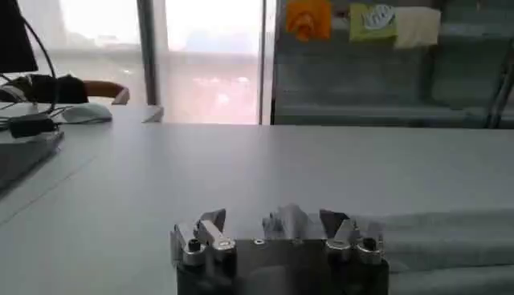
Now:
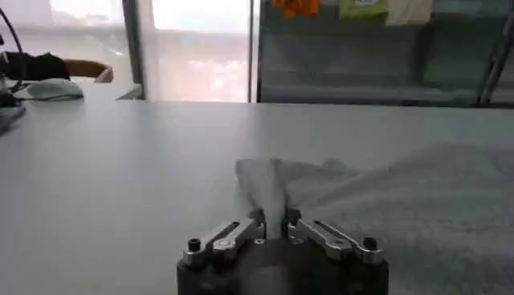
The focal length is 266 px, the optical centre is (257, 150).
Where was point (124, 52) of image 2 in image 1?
[137, 72]
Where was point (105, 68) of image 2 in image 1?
[122, 89]
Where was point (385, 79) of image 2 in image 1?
[394, 98]
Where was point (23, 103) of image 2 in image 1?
[60, 126]
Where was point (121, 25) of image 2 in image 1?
[136, 46]
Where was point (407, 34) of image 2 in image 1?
[414, 55]
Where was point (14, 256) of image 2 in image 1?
[88, 277]
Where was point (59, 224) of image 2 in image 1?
[120, 246]
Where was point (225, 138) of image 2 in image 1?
[254, 161]
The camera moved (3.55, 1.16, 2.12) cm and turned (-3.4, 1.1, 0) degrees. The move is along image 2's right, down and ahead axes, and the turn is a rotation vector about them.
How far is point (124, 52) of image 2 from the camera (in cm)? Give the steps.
In image 1: (137, 72)
Lens distortion: small
Corrected for the turn = (137, 72) rotated by (3.4, -1.1, 0) degrees = (128, 54)
Shift in x = 128 − 124 = 4 px, too small to triangulate
Depth ≈ 158.5 cm
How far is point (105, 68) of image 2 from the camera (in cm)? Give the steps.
In image 1: (122, 89)
Lens distortion: small
Corrected for the turn = (122, 89) rotated by (3.4, -1.1, 0) degrees = (113, 71)
Shift in x = 113 − 105 = 8 px, too small to triangulate
Depth ≈ 139.4 cm
